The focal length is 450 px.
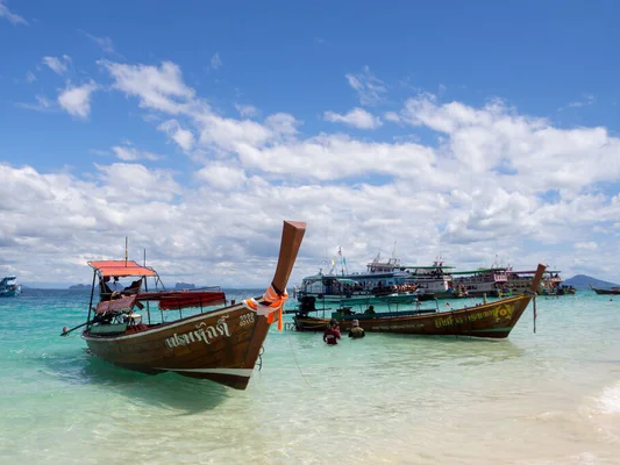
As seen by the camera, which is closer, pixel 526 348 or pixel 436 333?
pixel 526 348

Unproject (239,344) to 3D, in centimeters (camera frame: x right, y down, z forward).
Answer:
(-173, 274, 1101)

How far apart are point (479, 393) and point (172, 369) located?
8.24 m

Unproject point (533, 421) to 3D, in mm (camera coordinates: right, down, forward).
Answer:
(4496, 3817, 9246)

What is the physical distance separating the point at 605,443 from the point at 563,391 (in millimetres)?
4569

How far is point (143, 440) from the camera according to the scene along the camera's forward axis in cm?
872

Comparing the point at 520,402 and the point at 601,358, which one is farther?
the point at 601,358

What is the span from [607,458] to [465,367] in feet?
29.2

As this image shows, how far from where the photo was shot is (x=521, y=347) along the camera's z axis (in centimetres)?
2126

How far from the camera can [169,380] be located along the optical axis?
517 inches

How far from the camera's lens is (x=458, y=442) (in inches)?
321

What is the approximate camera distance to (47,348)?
926 inches

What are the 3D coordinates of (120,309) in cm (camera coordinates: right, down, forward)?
(-651, 267, 1544)

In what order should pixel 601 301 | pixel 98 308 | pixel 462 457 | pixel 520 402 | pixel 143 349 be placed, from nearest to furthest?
1. pixel 462 457
2. pixel 520 402
3. pixel 143 349
4. pixel 98 308
5. pixel 601 301

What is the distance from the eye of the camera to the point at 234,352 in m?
11.1

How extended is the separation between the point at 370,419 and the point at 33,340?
25.2 meters

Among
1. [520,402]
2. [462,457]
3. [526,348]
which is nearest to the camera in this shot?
[462,457]

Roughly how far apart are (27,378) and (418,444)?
535 inches

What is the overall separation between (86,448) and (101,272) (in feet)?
32.6

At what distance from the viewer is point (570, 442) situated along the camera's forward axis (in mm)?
8005

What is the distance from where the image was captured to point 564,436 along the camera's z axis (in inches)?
327

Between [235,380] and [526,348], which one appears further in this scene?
[526,348]

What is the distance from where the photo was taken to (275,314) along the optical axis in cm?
1067
